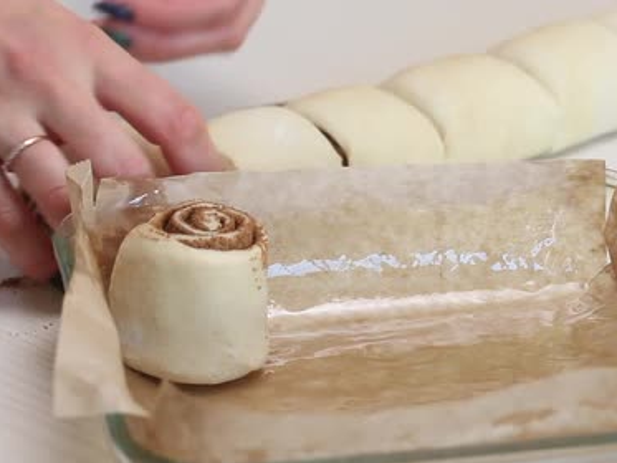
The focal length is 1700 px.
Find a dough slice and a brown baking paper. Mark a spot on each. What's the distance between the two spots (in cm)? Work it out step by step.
Dough slice: at (482, 108), depth ~ 67.0 cm
Brown baking paper: at (473, 318), depth ~ 51.7 cm
Offset across the image ~ 7.9 cm
Depth offset = 67.0 - 51.7 = 15.3 cm
Straight-line distance = sqrt(offset across the image**2 + depth offset**2) = sqrt(7.9**2 + 15.3**2) = 17.2 cm
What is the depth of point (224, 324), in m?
0.474
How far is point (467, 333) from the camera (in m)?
0.508
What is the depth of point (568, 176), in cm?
54.2
